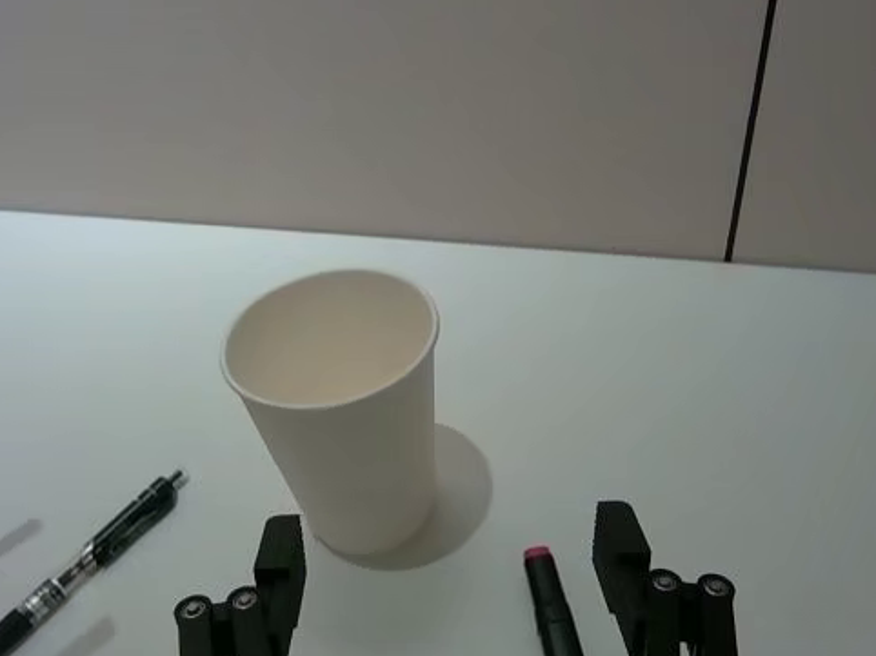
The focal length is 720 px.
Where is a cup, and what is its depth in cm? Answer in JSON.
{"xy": [328, 360], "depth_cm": 34.0}
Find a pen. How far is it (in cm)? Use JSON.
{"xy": [153, 502], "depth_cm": 36.4}
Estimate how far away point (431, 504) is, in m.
0.356
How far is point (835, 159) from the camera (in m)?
0.423
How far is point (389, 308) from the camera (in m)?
0.321
